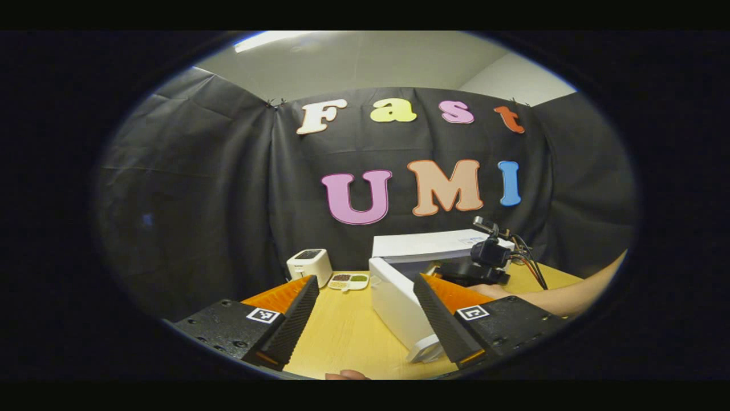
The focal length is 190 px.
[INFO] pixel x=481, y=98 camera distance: 69.5 cm
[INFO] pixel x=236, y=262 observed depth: 58.3 cm
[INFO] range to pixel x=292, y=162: 77.8 cm
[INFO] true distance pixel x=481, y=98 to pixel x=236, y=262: 156.0 cm
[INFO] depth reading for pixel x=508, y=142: 70.7 cm
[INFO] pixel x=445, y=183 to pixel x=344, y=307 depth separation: 22.7 cm
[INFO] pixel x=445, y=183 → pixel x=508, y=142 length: 52.8 cm
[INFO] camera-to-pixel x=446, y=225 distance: 77.6 cm
